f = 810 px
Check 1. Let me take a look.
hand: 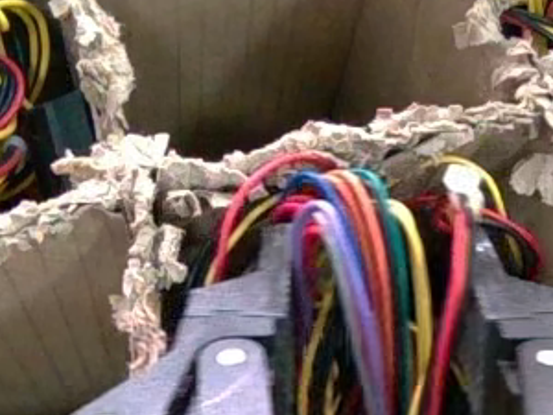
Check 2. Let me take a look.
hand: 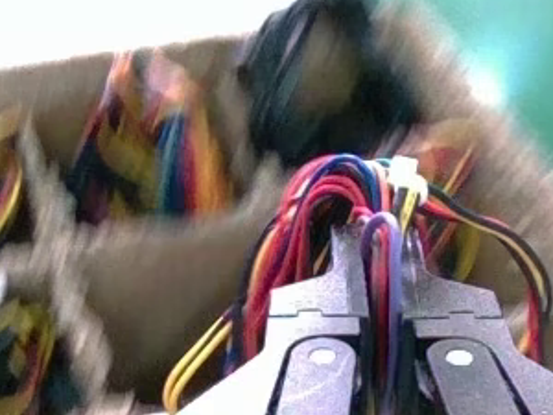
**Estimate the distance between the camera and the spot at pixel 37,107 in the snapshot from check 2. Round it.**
Approximately 35 cm.

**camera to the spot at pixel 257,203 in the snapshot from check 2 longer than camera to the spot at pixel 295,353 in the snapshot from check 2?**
Yep.

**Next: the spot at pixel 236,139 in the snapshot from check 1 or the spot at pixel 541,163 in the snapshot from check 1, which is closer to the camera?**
The spot at pixel 541,163 in the snapshot from check 1.

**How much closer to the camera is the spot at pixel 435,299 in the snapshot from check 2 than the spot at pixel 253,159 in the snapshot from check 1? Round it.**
3 cm.

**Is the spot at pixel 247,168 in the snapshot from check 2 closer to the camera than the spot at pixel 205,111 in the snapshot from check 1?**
Nope.

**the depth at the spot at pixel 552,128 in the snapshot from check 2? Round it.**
Approximately 168 cm.

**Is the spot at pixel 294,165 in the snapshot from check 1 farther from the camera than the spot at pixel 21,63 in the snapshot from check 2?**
Nope.

